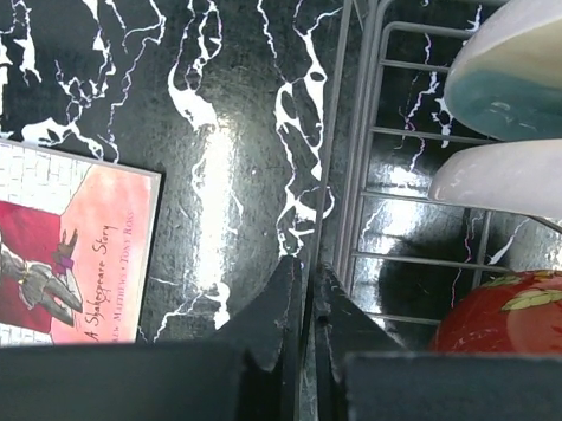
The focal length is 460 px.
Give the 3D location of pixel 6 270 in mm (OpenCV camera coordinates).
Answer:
(-145, 32, 254)

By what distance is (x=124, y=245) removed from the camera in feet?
0.804

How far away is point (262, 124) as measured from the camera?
235mm

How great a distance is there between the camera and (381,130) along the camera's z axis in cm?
22.9

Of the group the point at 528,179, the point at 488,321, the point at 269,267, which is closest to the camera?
the point at 528,179

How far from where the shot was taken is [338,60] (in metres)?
0.224

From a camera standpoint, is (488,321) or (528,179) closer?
(528,179)

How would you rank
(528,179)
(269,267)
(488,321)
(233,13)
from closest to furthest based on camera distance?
(528,179)
(488,321)
(233,13)
(269,267)

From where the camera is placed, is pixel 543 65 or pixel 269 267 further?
pixel 269 267

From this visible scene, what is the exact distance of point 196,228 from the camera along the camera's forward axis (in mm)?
248

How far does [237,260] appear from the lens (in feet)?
0.819

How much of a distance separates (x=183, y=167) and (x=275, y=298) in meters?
0.151

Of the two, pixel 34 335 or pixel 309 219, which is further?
pixel 34 335

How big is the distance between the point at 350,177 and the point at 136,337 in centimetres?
14.7

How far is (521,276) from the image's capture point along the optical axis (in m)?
0.192

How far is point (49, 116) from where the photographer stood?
0.244 meters

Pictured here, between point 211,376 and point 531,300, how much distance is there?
0.534 feet

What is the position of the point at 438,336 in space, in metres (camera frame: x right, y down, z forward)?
(0.066, 0.053, 0.188)

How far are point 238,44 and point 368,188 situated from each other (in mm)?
97

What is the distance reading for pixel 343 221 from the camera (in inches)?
9.21

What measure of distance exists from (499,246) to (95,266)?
0.213 metres

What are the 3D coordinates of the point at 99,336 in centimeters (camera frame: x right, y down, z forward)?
(-9.8, 6.9, 25.9)

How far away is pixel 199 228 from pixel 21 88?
0.114m
